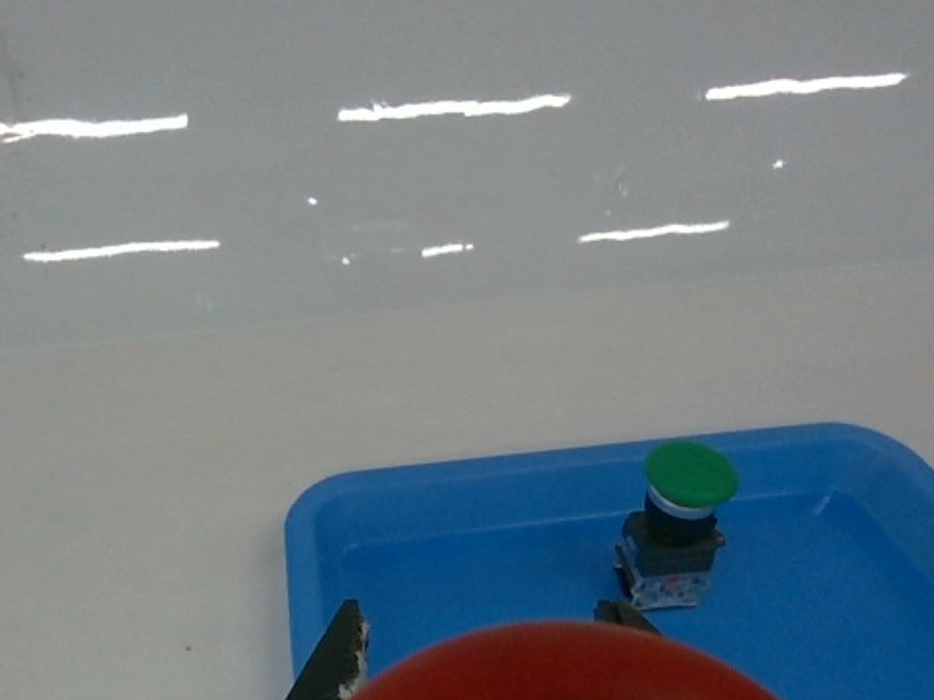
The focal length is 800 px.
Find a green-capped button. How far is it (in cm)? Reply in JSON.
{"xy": [688, 472], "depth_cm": 33.0}
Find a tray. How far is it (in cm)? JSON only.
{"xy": [867, 600], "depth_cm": 37.7}
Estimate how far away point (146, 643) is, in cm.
35.9
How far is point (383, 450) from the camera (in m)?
0.463
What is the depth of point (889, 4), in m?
0.609
